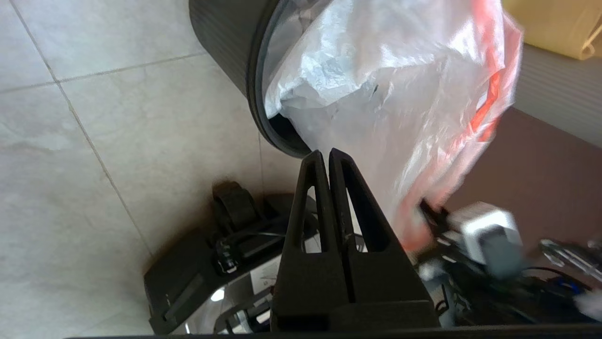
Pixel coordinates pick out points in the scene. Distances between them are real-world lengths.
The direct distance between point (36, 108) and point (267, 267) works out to 43 centimeters.
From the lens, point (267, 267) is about 55 centimeters away.
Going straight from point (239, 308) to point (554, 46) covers 81 centimeters.
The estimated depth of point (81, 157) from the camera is 51 centimeters.
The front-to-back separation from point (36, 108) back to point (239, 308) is 14 centimeters.
